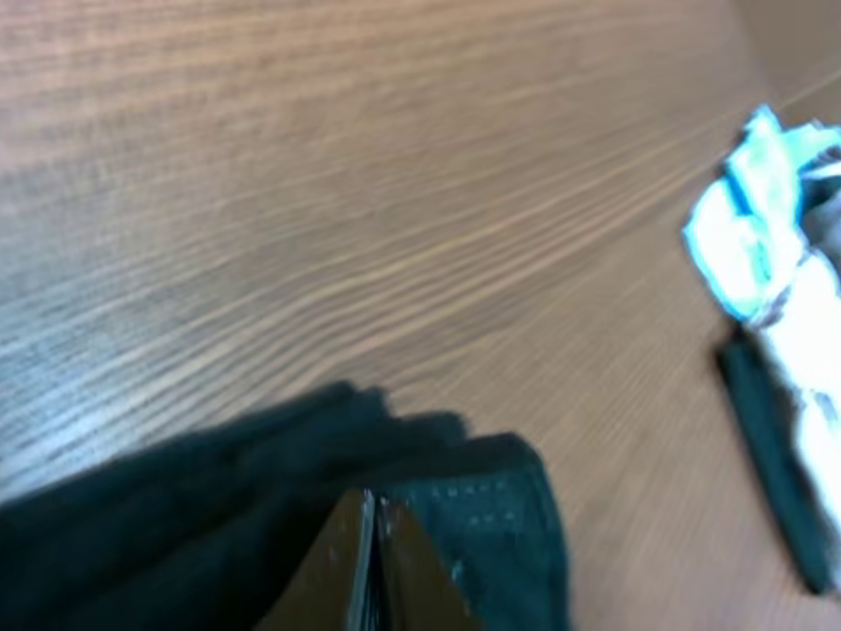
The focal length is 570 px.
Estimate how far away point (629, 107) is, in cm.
35.8
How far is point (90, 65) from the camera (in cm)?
15.2
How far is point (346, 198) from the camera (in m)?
0.194
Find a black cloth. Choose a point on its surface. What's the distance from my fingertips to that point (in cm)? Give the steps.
Where the fingertips would meet: at (371, 518), depth: about 9.5 cm
Black cloth: at (763, 418), depth: about 34.0 cm
Ahead = object depth - fingertip depth = 34.0 - 9.5 = 24.5 cm
Right of the fingertips: about 23.4 cm
Down from the fingertips: about 2.7 cm
Total distance = sqrt(ahead^2 + right^2 + down^2) = sqrt(24.5^2 + 23.4^2 + 2.7^2) = 34.0 cm
